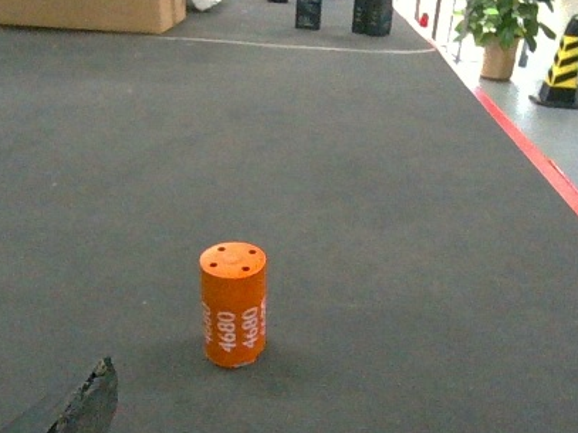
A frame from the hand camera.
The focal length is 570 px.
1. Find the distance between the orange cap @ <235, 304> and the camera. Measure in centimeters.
The camera sees the orange cap @ <235, 304> at a depth of 36.7 centimeters.
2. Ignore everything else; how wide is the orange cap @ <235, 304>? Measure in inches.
For the orange cap @ <235, 304>, the width is 1.7 inches.
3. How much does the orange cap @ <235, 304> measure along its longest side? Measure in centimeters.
Tip to tip, the orange cap @ <235, 304> measures about 8.6 centimeters.
